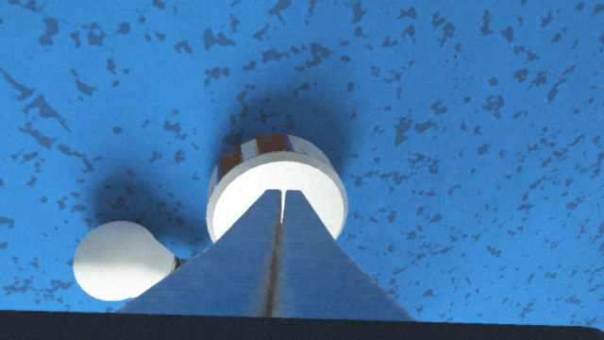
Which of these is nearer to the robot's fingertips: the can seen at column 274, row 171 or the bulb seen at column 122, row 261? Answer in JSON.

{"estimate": "can"}

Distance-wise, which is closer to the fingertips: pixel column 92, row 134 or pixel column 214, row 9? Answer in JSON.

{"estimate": "pixel column 214, row 9"}

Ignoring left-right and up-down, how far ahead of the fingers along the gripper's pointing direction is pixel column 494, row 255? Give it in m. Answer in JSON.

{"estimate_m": 0.170}

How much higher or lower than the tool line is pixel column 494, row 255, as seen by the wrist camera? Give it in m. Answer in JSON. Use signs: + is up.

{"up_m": -0.130}

